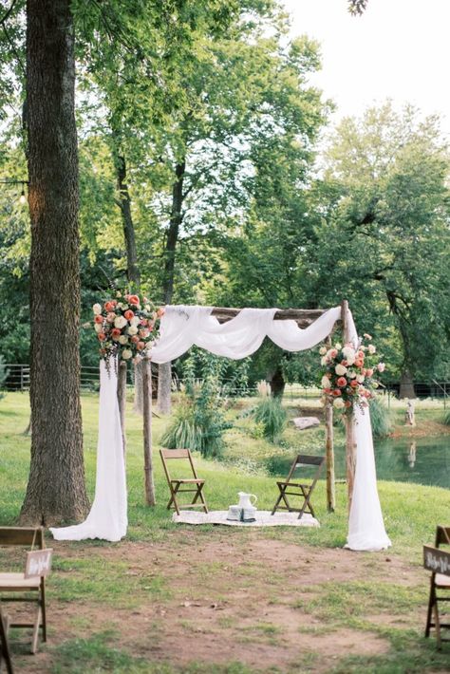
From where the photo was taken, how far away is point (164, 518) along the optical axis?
11.6 m

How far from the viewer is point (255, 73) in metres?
22.8

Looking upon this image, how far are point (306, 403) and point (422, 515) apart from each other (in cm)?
1731

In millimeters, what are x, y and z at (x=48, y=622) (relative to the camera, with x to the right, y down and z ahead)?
(-1374, 2227, 6672)

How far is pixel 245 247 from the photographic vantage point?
2506cm

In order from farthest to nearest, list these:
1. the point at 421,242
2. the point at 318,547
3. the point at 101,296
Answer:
the point at 101,296
the point at 421,242
the point at 318,547

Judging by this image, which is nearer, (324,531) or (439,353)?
(324,531)

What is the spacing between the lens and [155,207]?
83.9 feet

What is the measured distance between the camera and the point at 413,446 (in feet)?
80.8

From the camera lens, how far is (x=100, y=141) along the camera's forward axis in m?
20.7

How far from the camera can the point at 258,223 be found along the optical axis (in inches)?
1065

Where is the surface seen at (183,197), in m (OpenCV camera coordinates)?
(-1.20, -4.03, 24.78)

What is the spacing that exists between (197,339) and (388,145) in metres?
19.2

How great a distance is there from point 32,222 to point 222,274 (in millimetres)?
15954

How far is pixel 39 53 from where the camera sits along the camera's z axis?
406 inches

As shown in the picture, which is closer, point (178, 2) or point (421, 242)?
point (178, 2)

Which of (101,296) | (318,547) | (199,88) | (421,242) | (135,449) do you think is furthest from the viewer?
(101,296)

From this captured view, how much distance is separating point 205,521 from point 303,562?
2.42 meters

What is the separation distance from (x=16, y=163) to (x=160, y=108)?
5133 millimetres

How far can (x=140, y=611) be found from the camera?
7.11 meters

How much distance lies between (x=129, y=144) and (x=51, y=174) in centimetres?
621

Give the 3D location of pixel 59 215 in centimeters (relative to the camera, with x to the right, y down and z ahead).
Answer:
(-201, -148, 1036)

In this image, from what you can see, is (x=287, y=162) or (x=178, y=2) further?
(x=287, y=162)
